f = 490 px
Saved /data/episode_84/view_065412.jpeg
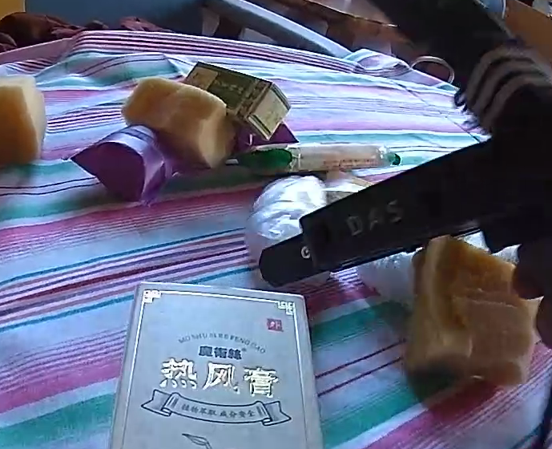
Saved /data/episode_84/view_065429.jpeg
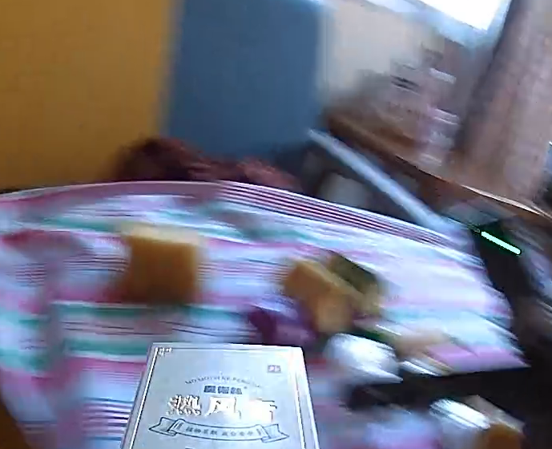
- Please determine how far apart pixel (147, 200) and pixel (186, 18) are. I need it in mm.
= 588
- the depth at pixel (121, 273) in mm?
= 362
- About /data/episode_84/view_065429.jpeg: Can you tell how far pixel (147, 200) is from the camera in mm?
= 540
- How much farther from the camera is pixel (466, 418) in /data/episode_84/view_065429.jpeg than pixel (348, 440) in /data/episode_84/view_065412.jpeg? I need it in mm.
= 143
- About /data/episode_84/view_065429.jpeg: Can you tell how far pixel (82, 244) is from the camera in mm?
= 416
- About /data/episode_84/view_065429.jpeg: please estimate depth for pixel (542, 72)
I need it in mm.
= 1530
